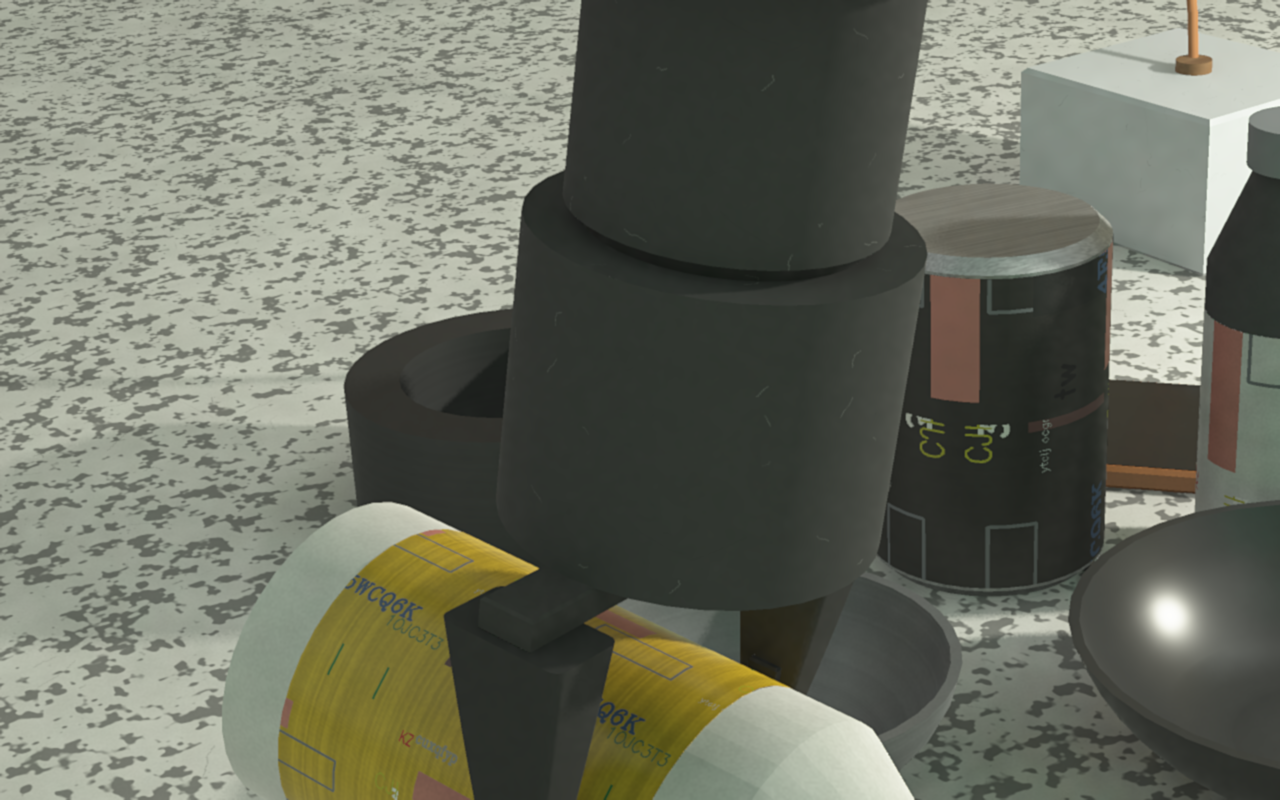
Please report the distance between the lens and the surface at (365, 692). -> 423 mm
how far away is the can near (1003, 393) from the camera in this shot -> 681 mm
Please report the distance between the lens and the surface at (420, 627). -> 425 mm
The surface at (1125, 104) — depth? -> 955 mm
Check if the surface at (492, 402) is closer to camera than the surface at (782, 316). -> no
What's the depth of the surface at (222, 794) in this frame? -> 635 mm
